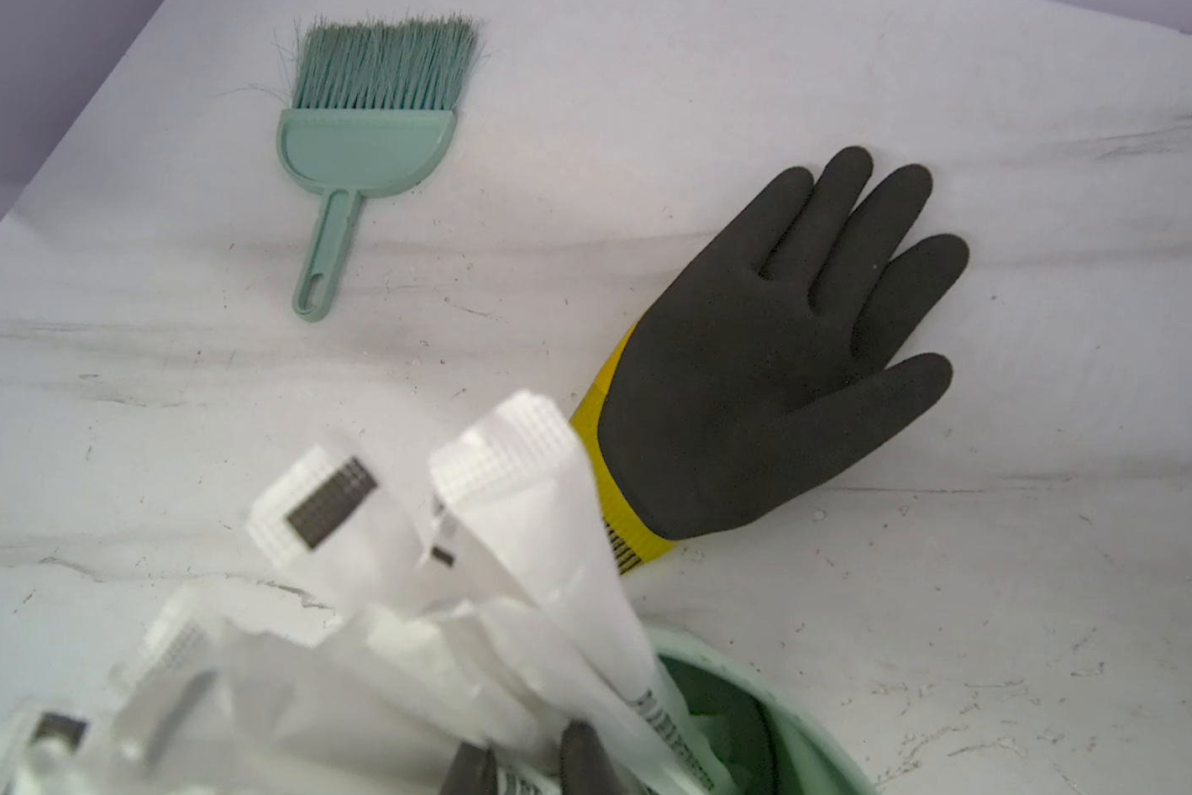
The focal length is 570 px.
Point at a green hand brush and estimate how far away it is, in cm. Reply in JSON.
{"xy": [367, 123], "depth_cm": 35.2}
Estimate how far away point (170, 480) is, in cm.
32.6
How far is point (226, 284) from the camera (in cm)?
35.3
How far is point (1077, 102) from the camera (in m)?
0.27
